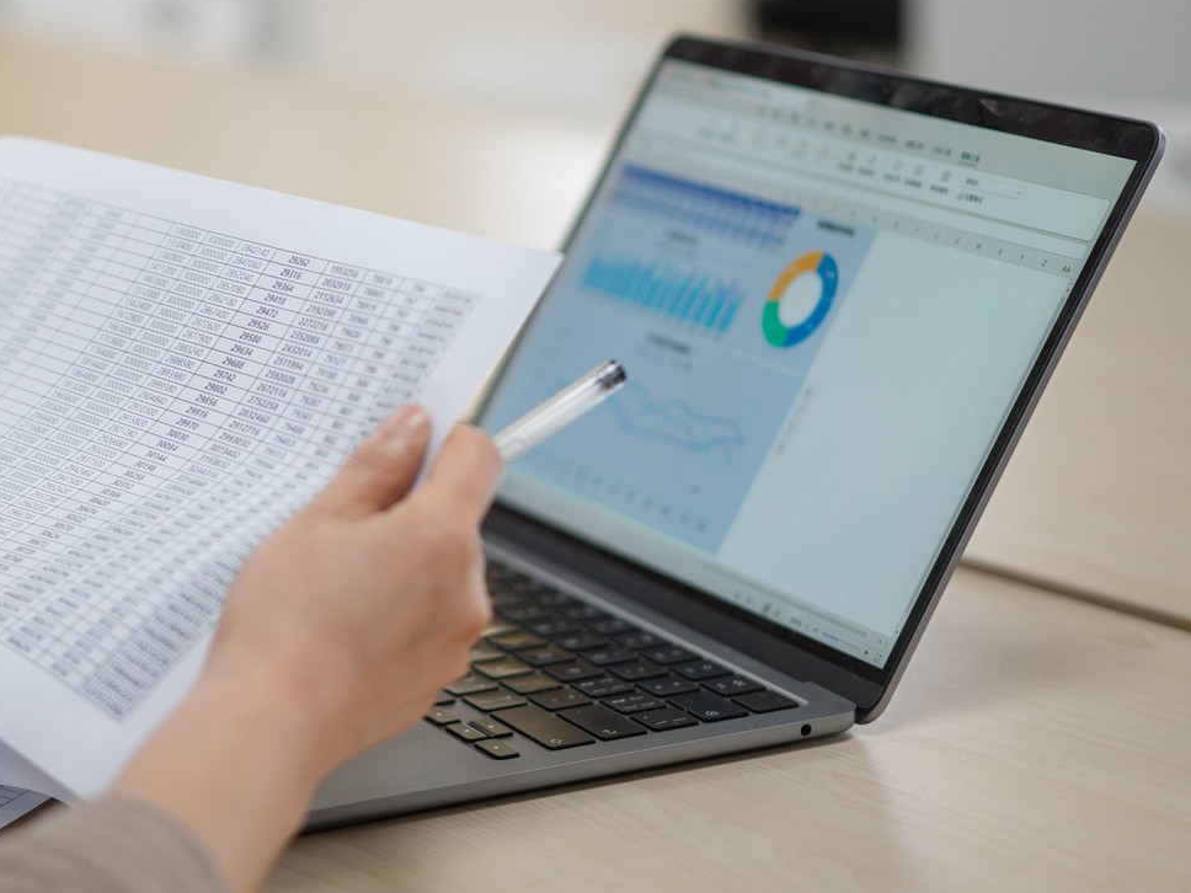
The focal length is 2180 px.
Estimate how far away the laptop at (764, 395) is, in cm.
81.0
